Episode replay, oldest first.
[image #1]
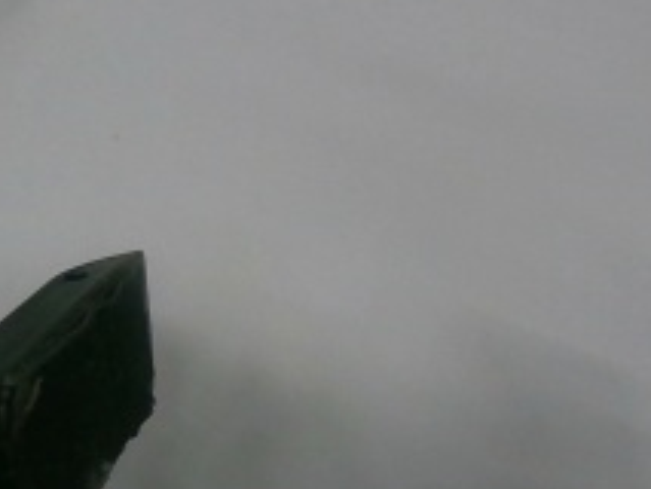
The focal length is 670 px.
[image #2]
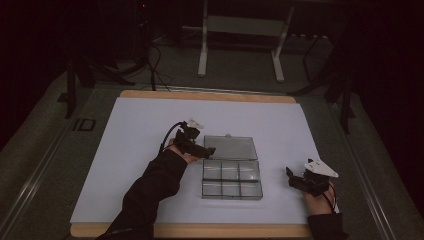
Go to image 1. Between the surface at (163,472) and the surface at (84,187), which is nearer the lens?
The surface at (163,472).
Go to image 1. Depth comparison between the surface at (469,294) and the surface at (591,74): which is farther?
The surface at (591,74).
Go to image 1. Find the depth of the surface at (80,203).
148mm.
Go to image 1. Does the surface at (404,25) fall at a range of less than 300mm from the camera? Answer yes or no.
Yes.
